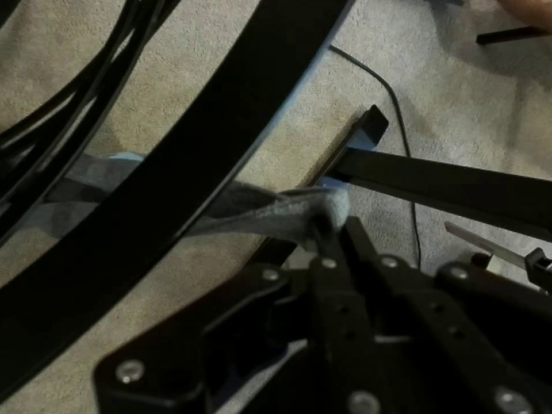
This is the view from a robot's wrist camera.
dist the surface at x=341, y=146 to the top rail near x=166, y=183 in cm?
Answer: Measured in 3D, the distance from the surface at x=341, y=146 to the top rail near x=166, y=183 is 100.3cm.
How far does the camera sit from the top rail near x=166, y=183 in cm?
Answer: The top rail near x=166, y=183 is at a depth of 14.4cm.
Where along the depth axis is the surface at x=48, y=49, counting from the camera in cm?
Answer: The depth of the surface at x=48, y=49 is 82.0cm.
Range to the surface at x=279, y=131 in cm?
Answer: Seen from the camera, the surface at x=279, y=131 lies at a depth of 109.0cm.
